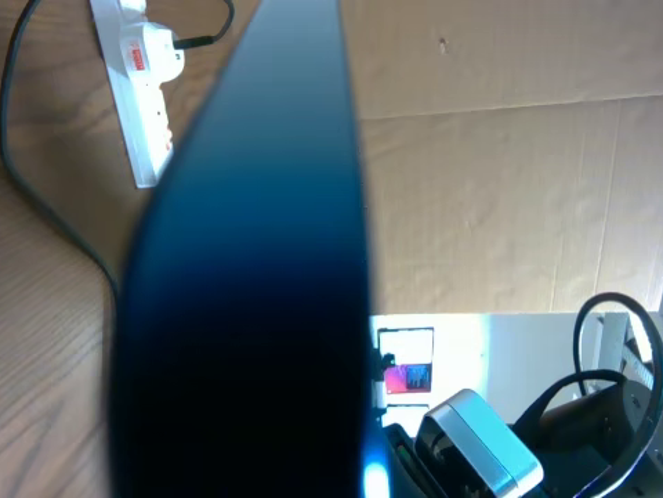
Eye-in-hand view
Question: Give the depth of point (384, 162) relative to the camera. Measure in m. A rough figure will do.
Answer: 0.89

Question: Depth to point (502, 32), please. Measure in m. A rough figure will do.
Answer: 0.80

Question: From the camera's point of view, which is nearer: point (655, 172) or point (120, 256)?
Answer: point (120, 256)

Question: Depth reading at point (497, 311), in m? A rough figure will do.
Answer: 0.97

Question: Given point (173, 116) and point (91, 388), return the one closer to the camera.
Answer: point (91, 388)

